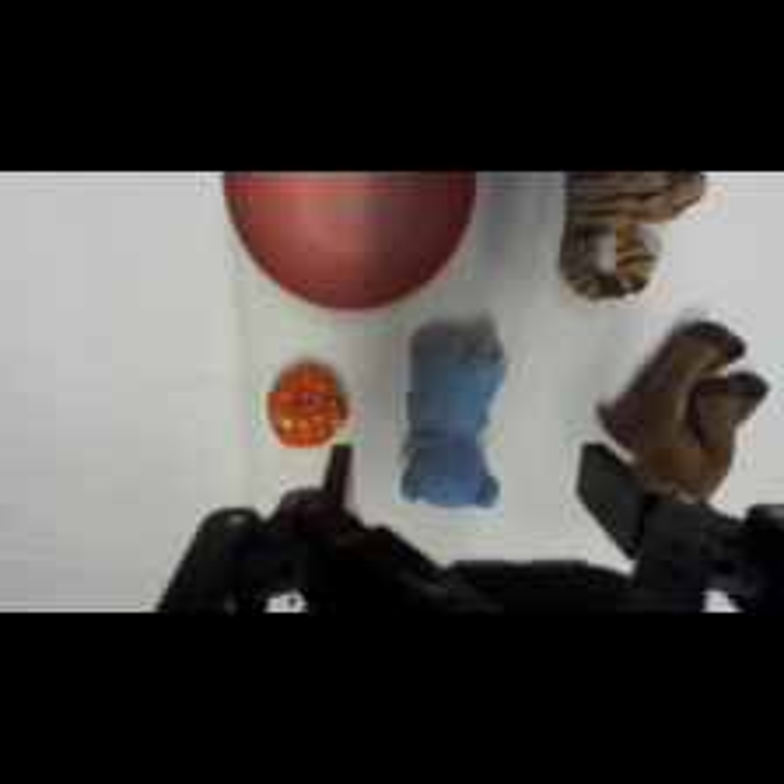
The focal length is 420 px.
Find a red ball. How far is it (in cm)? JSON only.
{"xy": [306, 404], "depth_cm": 35.2}
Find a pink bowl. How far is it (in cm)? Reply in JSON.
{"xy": [351, 232], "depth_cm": 34.6}
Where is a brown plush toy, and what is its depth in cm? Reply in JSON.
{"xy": [687, 407], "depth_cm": 37.4}
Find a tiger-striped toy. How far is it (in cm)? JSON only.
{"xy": [621, 229], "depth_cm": 30.2}
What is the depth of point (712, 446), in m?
0.362
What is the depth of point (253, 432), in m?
0.414
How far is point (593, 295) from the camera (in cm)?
33.1
